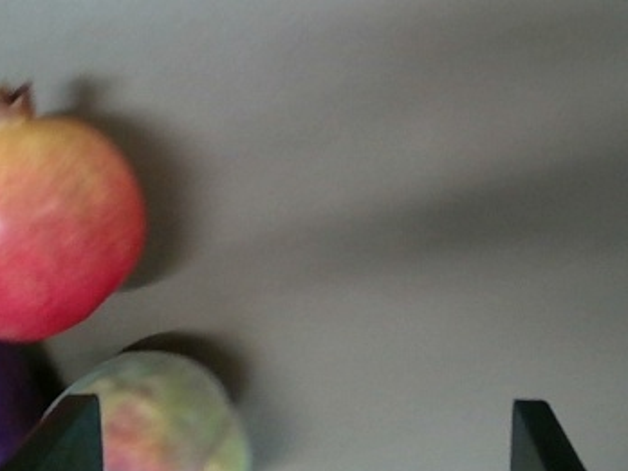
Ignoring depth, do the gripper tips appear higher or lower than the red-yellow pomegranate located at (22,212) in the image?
lower
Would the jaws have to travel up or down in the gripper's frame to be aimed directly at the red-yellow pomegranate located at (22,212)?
up
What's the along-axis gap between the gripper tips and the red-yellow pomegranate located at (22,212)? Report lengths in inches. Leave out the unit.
1.8
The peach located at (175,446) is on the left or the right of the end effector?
left
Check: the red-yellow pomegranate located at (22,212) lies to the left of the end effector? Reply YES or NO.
YES
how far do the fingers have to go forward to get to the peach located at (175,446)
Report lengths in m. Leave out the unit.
0.068
